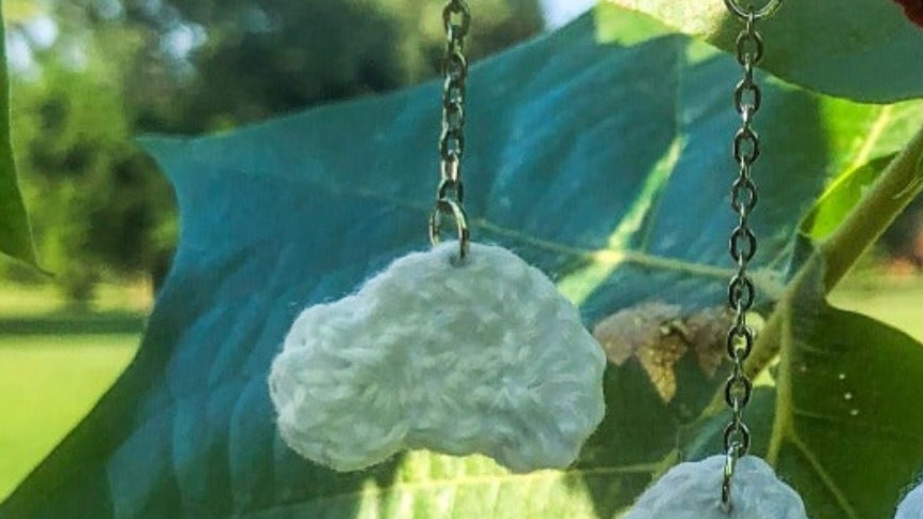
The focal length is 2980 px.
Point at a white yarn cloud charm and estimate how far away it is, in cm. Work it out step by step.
Position in the image: (440, 368)
Opposite edges: (269, 377), (602, 355)
Span in pixels = sqrt((602 - 269)^2 + (377 - 355)^2) = 334 px
Real span ≈ 2.1 cm
Distance from the camera = focal length * real span / span in pixels = 2980 * 2.1 / 334 = 18.7 cm
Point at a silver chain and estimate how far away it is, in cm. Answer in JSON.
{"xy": [744, 215], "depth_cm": 18.6}
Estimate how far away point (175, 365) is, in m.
0.251
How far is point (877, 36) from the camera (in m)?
0.230
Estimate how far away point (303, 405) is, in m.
0.181
